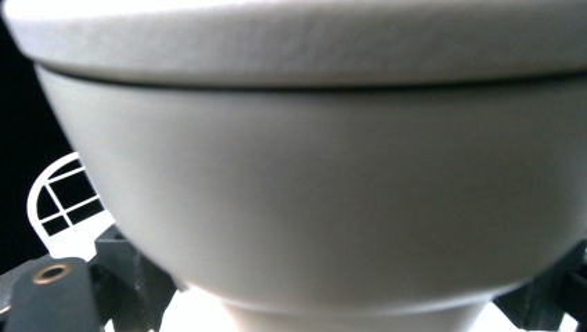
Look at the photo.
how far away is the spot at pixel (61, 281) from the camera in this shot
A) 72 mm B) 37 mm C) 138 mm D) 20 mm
A

